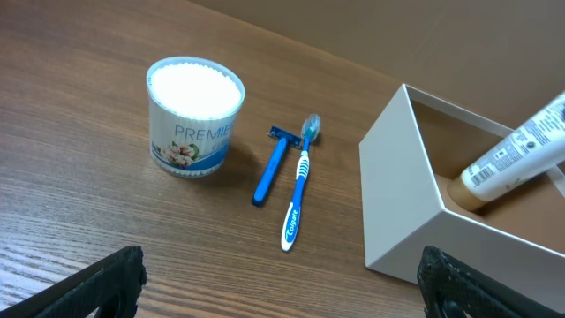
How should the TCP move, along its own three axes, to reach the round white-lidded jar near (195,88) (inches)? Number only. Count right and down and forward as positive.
(-3, -1, +7)

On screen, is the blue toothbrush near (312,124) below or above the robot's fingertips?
above

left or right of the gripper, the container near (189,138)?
left

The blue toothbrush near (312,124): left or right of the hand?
right

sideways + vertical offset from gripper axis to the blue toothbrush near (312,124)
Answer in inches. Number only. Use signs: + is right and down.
(+1, +2)

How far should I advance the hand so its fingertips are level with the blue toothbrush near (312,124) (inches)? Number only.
11

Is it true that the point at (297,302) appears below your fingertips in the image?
yes

